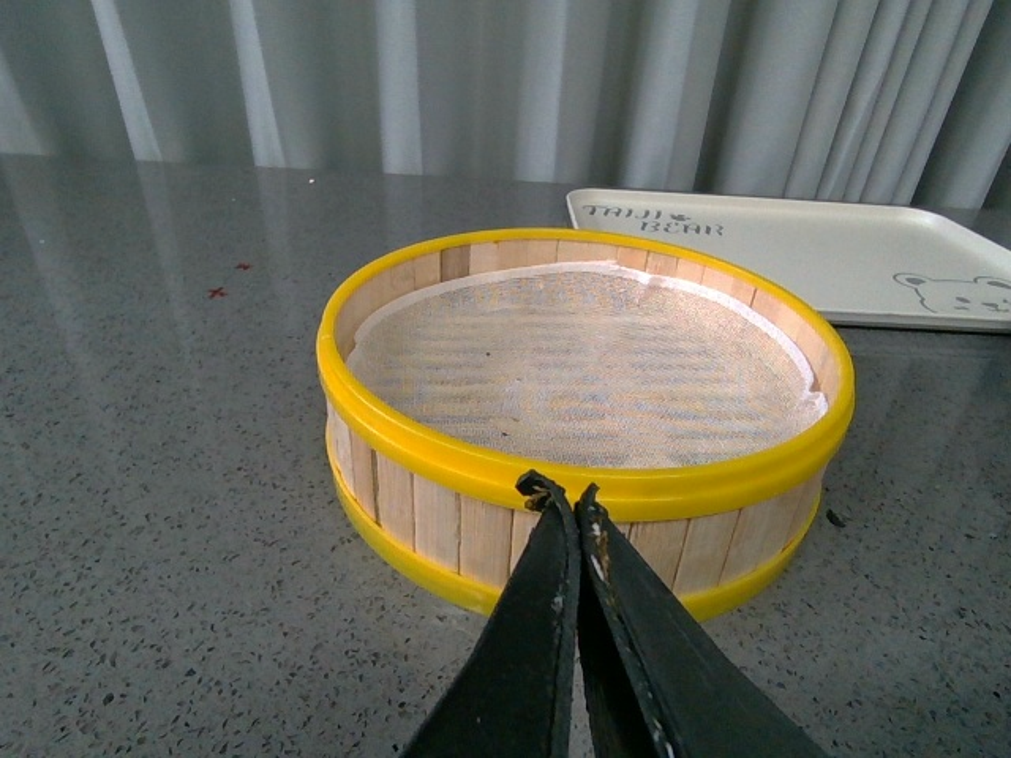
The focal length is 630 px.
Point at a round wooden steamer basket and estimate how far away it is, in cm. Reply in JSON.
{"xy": [430, 498], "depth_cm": 19.8}
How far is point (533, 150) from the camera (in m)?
0.703
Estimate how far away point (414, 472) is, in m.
0.197
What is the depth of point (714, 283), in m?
0.334
